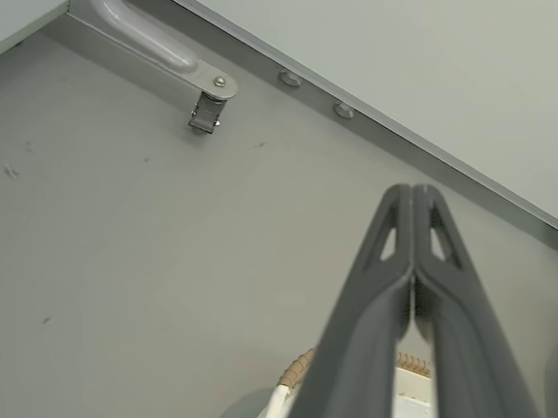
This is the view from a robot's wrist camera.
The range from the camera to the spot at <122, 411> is 0.481 m.
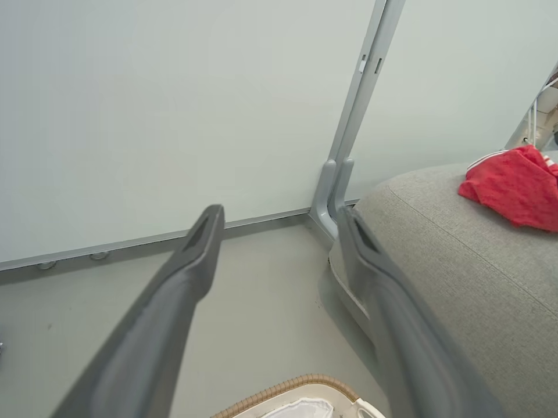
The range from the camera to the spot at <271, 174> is 0.694 m.
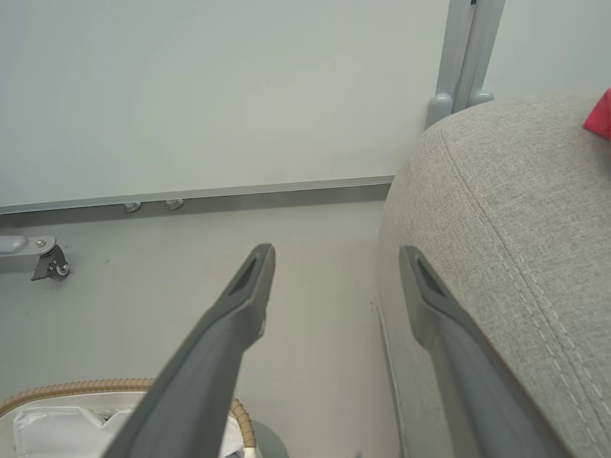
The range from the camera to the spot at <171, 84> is 0.509 m.
